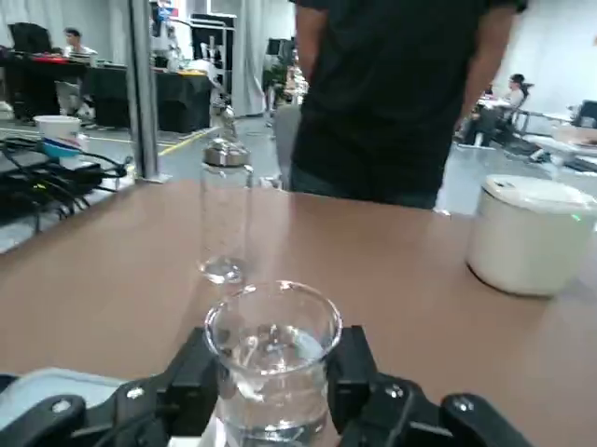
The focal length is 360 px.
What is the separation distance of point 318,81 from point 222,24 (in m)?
6.386

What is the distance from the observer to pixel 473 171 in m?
4.577

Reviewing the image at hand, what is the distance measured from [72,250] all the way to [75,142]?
303 millimetres

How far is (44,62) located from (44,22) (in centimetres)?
77.1

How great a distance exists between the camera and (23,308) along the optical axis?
0.376 m

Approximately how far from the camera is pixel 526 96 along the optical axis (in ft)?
19.511

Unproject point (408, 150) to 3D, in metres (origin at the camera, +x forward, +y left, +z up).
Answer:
(0.770, -0.228, 0.165)

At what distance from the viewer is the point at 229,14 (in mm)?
6171

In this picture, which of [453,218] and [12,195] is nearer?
[12,195]

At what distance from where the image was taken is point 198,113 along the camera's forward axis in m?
5.166

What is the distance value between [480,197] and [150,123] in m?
0.649

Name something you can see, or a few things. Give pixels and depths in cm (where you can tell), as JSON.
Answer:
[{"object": "person", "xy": [392, 94], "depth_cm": 72.0}, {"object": "measuring cup", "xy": [273, 358]}, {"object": "white lidded canister", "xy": [533, 233], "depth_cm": 44.8}, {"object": "tall clear bottle", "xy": [226, 209]}]

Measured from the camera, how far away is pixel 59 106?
5.534 m

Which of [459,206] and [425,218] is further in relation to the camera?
[459,206]

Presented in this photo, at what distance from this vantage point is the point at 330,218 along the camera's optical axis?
689mm

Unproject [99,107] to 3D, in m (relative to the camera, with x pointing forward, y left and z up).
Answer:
(5.224, 2.949, 1.753)

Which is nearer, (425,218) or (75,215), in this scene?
(75,215)

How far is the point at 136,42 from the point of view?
683mm
